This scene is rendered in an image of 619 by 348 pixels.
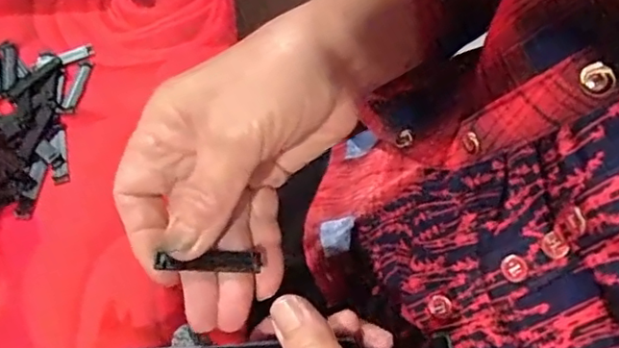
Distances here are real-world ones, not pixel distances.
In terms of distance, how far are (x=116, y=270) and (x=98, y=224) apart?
0.035 metres

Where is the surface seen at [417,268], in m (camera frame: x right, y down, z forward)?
(0.057, 0.050, 0.304)

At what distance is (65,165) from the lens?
15.06 inches

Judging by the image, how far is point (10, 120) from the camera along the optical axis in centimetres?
39.6

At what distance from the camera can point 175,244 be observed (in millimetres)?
250

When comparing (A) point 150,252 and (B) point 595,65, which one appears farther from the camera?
(A) point 150,252

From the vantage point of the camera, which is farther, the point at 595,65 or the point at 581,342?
the point at 581,342

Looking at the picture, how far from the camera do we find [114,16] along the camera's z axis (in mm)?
435

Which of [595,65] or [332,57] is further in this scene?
[332,57]

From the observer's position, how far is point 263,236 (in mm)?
278

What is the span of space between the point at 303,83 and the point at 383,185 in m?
0.125

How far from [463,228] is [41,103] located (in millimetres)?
291

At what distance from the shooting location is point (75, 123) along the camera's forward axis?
39.9 centimetres

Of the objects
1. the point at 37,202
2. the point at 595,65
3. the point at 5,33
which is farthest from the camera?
the point at 5,33

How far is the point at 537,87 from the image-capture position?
0.753 ft

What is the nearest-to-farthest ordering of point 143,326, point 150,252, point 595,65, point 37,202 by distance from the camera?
point 595,65
point 150,252
point 143,326
point 37,202

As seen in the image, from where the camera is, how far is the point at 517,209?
268 millimetres

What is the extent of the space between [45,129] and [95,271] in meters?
0.109

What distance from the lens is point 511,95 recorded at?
0.242 metres

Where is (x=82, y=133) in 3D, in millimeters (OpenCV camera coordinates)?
(-155, -28, 396)

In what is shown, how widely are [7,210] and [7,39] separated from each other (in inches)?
5.54

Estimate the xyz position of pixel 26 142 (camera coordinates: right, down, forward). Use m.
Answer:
(-0.189, -0.021, 0.387)

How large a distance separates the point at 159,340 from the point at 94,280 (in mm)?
60
